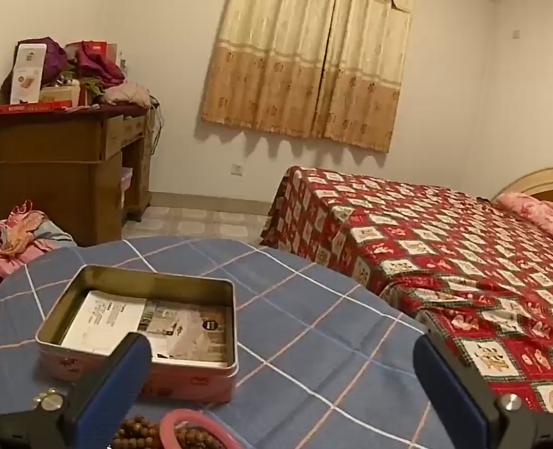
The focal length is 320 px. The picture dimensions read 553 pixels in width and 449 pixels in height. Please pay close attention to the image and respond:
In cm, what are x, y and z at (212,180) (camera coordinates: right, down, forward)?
(-50.1, -34.5, 240.8)

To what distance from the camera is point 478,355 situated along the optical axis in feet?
1.192

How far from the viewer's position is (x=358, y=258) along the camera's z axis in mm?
752

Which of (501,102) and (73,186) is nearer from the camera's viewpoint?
(73,186)

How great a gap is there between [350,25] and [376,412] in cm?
249.7

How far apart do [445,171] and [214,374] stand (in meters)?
3.015

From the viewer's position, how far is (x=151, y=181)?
231.0 centimetres

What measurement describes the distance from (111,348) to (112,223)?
125.4 centimetres

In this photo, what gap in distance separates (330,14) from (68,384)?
2545mm

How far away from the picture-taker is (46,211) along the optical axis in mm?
1100

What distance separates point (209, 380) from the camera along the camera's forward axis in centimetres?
24.6

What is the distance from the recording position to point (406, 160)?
101.71 inches

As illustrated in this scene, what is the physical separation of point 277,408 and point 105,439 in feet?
0.773

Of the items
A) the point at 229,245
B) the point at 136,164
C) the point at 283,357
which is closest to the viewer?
the point at 283,357

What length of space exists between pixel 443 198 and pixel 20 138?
2114 mm

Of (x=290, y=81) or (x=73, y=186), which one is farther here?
(x=290, y=81)

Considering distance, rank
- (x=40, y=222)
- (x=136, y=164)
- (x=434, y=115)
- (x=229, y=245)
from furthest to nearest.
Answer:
(x=434, y=115) → (x=136, y=164) → (x=40, y=222) → (x=229, y=245)

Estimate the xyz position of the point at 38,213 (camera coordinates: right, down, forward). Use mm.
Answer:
(-990, -63, 1038)

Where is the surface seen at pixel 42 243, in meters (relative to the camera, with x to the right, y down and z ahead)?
(-0.930, 0.059, 0.998)

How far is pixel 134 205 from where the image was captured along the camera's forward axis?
6.563 ft

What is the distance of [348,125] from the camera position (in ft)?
7.637

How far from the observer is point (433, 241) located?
2.542 ft

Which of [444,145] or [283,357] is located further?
[444,145]
